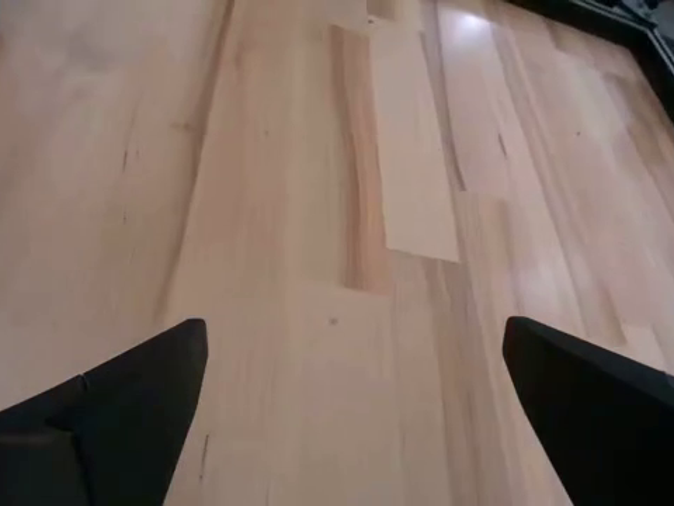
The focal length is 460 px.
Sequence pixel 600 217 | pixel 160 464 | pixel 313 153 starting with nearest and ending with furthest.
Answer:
1. pixel 160 464
2. pixel 313 153
3. pixel 600 217

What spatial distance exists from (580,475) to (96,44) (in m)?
0.264

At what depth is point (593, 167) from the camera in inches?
12.87

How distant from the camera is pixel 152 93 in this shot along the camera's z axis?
221 mm

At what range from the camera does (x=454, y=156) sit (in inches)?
10.95

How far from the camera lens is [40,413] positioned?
60 mm

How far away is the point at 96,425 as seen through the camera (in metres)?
0.062

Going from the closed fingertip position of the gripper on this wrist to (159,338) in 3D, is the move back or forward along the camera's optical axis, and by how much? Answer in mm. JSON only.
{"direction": "back", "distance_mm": 19}

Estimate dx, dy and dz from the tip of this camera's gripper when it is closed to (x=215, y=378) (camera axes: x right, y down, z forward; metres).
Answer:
(-0.050, 0.026, 0.052)

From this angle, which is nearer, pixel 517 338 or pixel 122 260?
pixel 517 338

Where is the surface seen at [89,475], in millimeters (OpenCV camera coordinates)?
(-34, 31, 60)

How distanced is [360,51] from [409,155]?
9.0 cm

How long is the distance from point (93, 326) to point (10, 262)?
3.9cm

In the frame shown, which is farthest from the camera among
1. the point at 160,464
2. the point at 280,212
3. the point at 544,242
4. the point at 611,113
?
the point at 611,113

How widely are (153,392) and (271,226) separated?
0.132 m

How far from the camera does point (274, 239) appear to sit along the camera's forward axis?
201 mm

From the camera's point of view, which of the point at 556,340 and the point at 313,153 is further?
the point at 313,153

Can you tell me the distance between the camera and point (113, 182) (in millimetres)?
188

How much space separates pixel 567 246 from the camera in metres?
0.271

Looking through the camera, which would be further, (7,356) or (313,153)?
(313,153)

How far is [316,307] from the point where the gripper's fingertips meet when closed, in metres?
0.083

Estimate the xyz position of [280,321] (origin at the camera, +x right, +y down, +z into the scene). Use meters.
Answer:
(-0.023, 0.027, 0.182)

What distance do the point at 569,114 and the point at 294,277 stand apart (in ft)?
0.923

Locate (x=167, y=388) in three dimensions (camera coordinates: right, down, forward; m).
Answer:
(-0.032, 0.025, 0.083)

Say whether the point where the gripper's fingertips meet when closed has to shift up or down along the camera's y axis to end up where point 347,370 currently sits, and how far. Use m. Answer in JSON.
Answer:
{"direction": "down", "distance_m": 0.027}

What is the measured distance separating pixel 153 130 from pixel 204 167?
31 mm

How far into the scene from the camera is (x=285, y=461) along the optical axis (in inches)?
6.09
